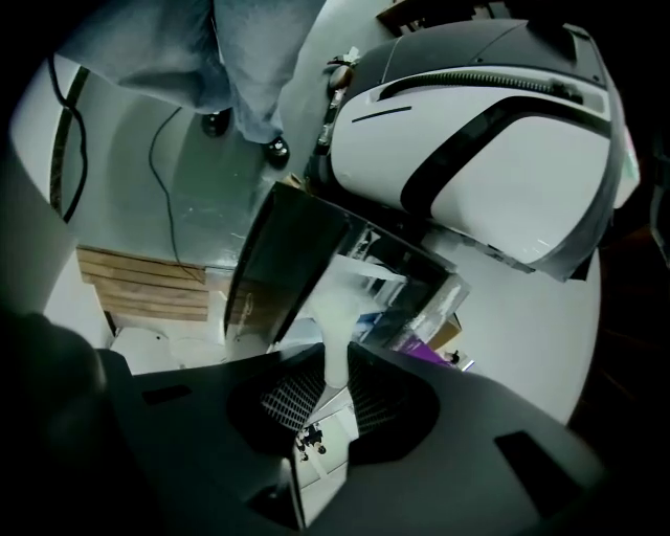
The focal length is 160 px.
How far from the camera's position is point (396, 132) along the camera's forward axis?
1.071 ft

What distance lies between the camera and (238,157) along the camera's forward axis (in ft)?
1.924

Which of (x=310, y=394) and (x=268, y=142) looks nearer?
(x=310, y=394)

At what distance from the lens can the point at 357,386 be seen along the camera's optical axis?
3.43 inches

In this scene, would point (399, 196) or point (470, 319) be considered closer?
point (399, 196)

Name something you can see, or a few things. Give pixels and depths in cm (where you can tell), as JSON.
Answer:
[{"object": "white washing machine", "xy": [492, 177]}, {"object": "open drawer", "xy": [419, 305], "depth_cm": 17.0}]

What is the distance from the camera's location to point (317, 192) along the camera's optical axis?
2.735ft

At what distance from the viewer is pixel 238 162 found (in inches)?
23.66

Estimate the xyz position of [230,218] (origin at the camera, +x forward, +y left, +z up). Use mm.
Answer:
(734, 575, 263)

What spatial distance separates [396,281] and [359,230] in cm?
10.0

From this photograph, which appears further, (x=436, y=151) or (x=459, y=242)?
(x=459, y=242)

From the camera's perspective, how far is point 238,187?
2.195ft

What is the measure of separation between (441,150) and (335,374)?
1.385ft

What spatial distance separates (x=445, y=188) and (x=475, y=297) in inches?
53.95

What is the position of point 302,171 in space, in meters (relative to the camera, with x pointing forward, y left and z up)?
(0.782, 0.198, 0.531)

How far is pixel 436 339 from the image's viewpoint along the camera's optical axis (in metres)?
0.945

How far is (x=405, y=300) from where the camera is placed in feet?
0.617

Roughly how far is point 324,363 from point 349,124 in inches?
27.07
